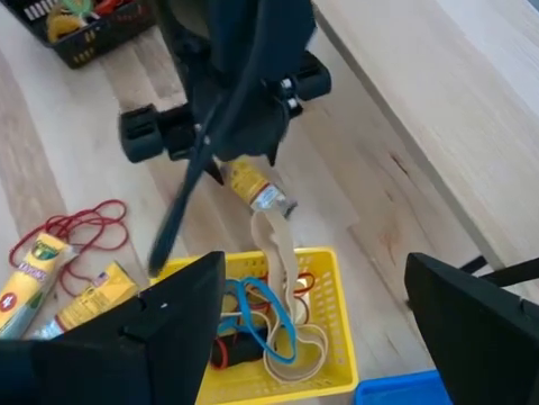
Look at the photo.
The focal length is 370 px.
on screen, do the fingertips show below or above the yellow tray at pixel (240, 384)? Above.
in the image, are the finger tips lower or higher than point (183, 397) Higher.
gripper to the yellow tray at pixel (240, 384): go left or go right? Left.
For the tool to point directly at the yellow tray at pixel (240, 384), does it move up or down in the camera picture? Down.
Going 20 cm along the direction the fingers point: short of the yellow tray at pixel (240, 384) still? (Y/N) N.
